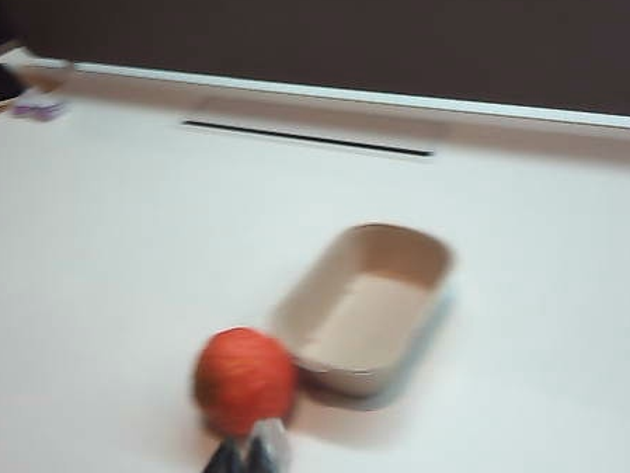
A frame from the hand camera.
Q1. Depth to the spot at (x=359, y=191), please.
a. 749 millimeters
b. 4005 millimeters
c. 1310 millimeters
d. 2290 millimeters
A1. a. 749 millimeters

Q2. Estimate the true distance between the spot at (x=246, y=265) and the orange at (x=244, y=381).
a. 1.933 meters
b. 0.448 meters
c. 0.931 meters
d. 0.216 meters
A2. d. 0.216 meters

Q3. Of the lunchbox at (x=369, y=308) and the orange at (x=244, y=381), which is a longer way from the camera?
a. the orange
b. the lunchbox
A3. b. the lunchbox

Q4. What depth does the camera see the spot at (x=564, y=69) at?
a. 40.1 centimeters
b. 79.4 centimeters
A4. b. 79.4 centimeters

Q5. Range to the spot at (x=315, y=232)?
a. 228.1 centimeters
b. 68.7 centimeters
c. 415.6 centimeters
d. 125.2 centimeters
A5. b. 68.7 centimeters

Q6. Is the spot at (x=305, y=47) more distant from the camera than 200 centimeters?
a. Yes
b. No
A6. b. No

